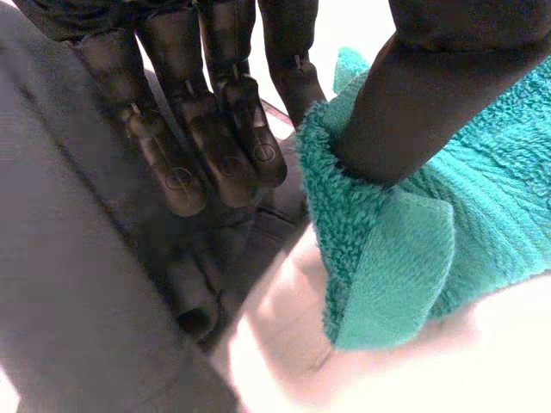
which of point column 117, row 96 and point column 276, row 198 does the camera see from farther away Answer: point column 276, row 198
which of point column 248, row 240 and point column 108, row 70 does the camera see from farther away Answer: point column 248, row 240
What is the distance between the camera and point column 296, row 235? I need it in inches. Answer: approximately 8.4 inches
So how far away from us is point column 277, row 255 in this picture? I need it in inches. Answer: approximately 7.9 inches
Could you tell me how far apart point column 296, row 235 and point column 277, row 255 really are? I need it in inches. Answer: approximately 0.8 inches
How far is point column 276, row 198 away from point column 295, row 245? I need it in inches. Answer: approximately 1.3 inches
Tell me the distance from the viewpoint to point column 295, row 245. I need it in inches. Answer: approximately 8.1 inches
